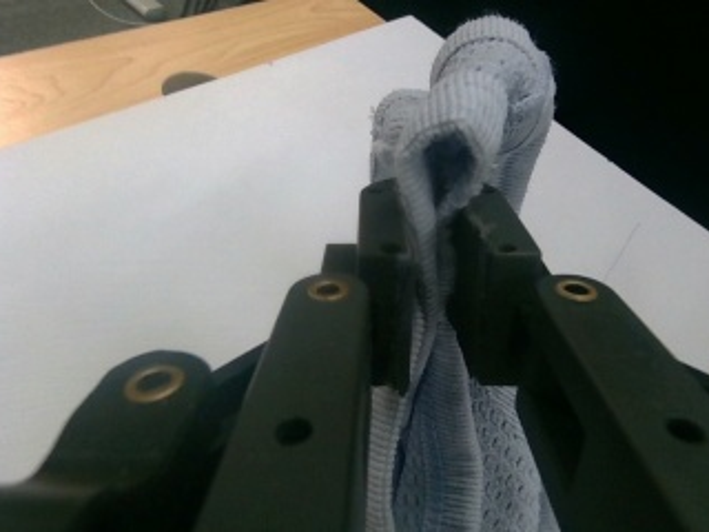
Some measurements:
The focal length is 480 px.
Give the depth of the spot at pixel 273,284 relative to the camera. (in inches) 10.4 in.
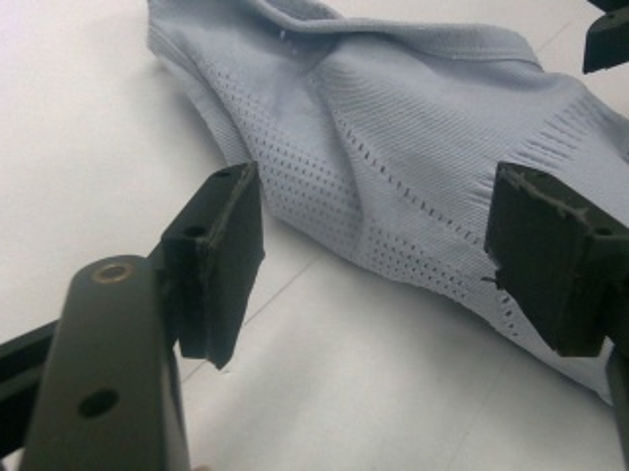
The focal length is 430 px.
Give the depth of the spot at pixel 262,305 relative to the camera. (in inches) 6.8 in.
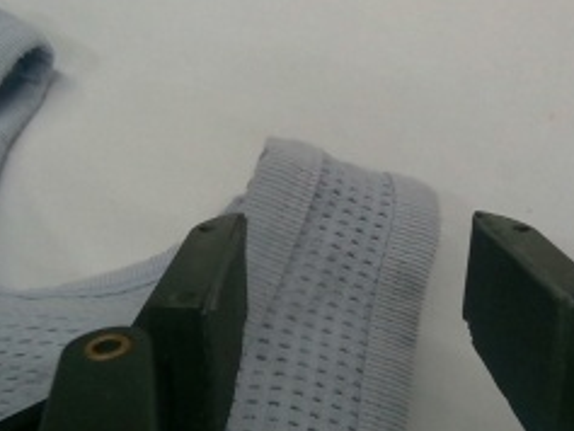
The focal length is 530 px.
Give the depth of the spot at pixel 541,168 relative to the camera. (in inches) 6.5 in.
